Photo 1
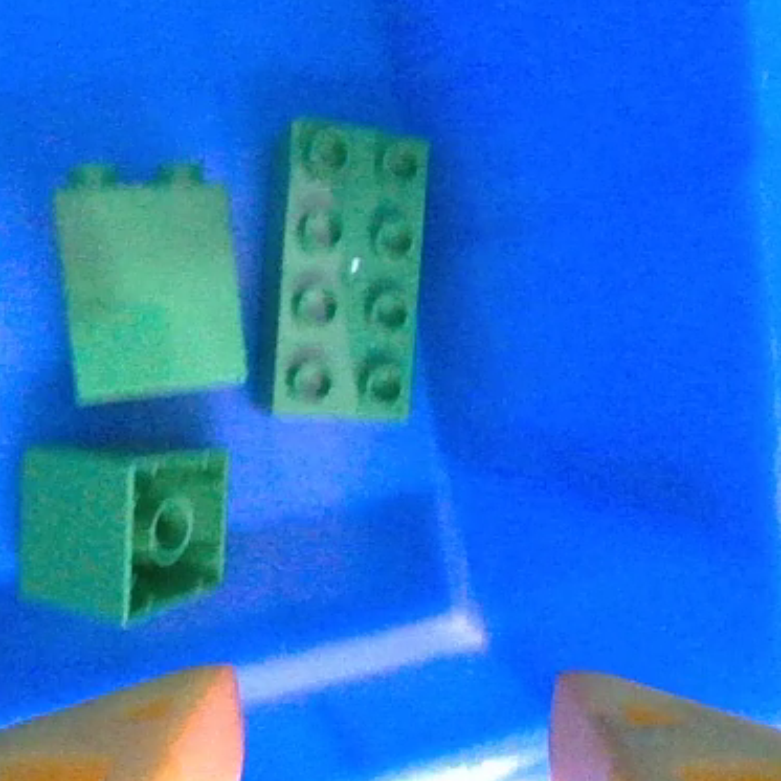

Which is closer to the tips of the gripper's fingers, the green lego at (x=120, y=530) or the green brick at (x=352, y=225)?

the green lego

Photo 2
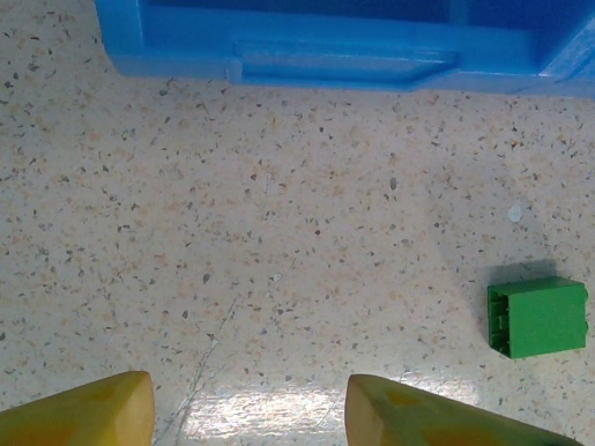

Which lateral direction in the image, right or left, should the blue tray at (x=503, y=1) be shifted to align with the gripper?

left

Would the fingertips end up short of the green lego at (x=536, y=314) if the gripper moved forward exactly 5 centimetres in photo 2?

yes

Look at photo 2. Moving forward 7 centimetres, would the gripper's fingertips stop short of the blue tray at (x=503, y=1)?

yes

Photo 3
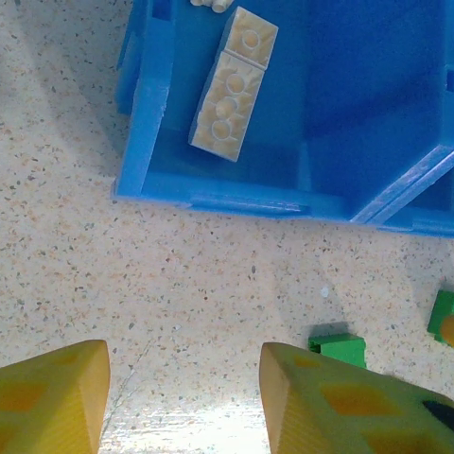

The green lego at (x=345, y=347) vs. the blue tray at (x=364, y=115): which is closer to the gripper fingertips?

the blue tray

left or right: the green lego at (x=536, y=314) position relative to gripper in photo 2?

right

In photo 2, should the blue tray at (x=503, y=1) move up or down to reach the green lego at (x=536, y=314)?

down

